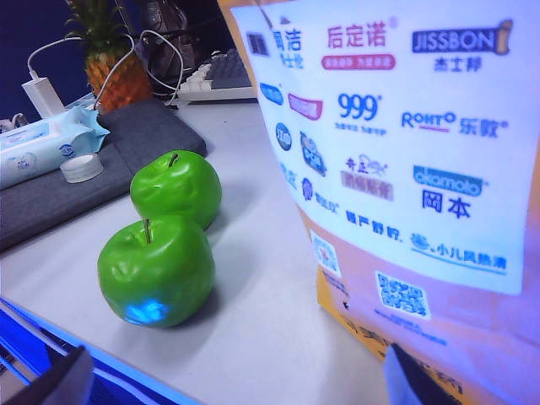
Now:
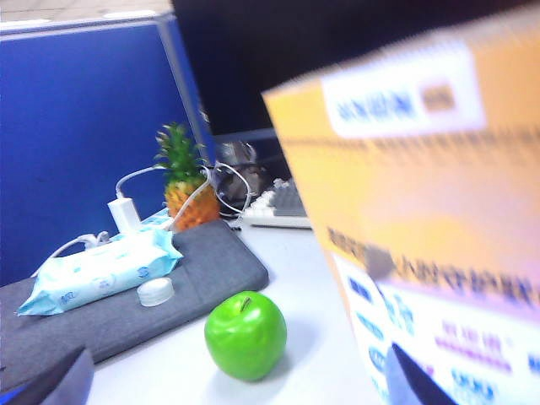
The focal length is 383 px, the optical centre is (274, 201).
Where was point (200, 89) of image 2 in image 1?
out of view
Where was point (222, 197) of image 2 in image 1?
[155, 74]
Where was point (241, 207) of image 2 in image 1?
[176, 84]
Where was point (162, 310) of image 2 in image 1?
[90, 184]
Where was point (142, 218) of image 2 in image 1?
[65, 103]
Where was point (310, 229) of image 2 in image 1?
[252, 100]
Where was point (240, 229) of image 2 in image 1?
[176, 107]
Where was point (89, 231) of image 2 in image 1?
[4, 117]
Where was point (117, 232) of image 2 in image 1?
[39, 118]
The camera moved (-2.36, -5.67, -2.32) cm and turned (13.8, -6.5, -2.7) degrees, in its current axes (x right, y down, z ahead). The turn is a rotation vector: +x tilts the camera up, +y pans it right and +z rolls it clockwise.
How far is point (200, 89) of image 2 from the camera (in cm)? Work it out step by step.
In image 1: out of view, so can't triangulate
Estimated depth: about 69.5 cm
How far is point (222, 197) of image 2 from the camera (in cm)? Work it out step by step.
In image 1: (155, 74)
Lens distortion: small
With the camera's turn undone = (155, 74) rotated by (-13.8, 6.5, 2.7) degrees = (209, 169)
Parallax in y = 169 - 197 = -28 px
Pixels from centre = 169 - 201 = -32 px
Depth = (focal length * move down - pixels from centre * move ahead) / parallax = (383 * (-5.67) - (-32) * (-2.32)) / (-28) = (-2171.61 - 74.24) / (-28) = -2245.85 / (-28) = 80.2 cm
